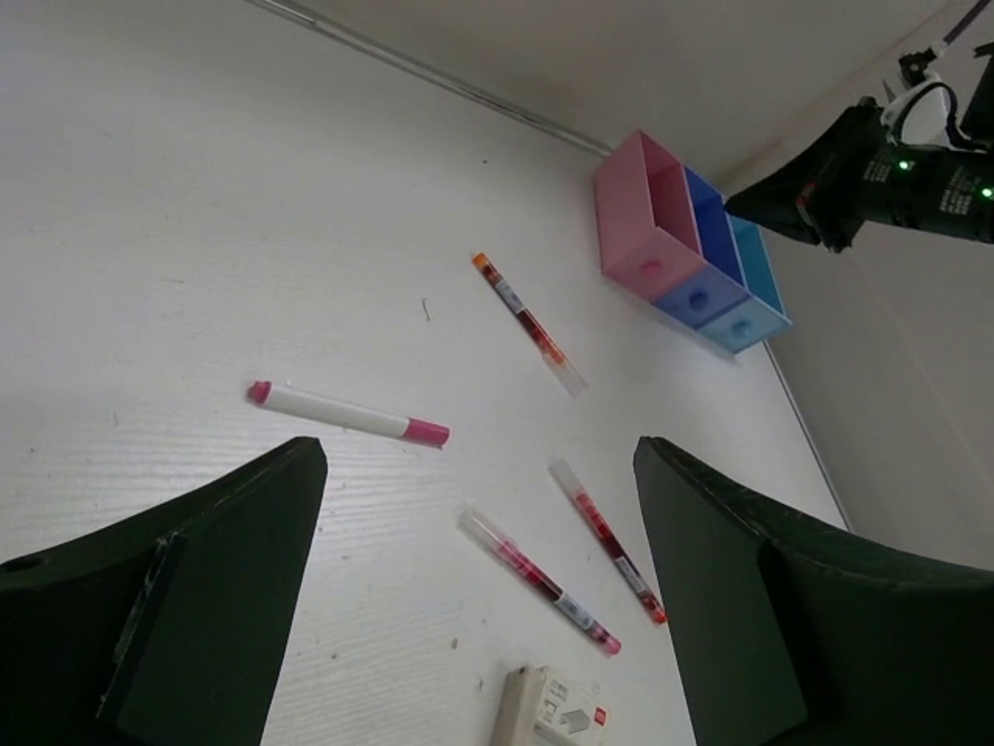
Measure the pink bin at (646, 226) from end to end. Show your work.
Actual span ≈ 17.5 cm
Opposite edges: (625, 141), (661, 296)
Span in pixels = √((661 − 625)² + (296 − 141)²) = 159 px
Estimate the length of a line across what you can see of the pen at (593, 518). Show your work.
Actual span ≈ 13.9 cm
Opposite edges: (554, 461), (663, 622)
Span in pixels = √((663 − 554)² + (622 − 461)²) = 194 px
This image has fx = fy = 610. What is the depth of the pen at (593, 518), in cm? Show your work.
Distance = focal length × actual span / span in pixels = 610 × 13.9 / 194 = 43.7 cm
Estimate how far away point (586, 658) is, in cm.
38.4
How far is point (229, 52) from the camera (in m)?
0.431
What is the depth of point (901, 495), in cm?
72.3
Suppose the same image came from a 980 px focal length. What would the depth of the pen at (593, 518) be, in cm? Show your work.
Distance = focal length × actual span / span in pixels = 980 × 13.9 / 194 = 70.2 cm
